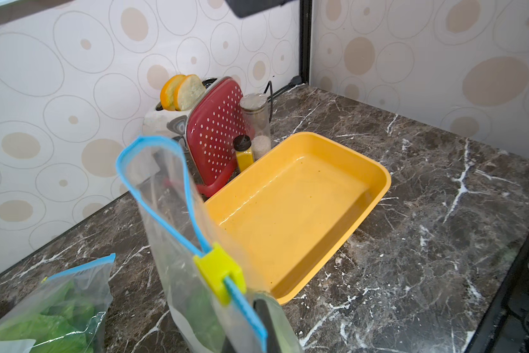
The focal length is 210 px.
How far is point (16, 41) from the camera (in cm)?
39.3
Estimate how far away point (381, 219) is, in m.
0.44
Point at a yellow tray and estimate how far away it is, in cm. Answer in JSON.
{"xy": [291, 208], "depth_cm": 49.0}
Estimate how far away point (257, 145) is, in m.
0.58
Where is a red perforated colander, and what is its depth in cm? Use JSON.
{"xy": [215, 123], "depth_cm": 48.6}
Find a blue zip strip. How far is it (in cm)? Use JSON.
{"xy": [69, 272], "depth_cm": 43.3}
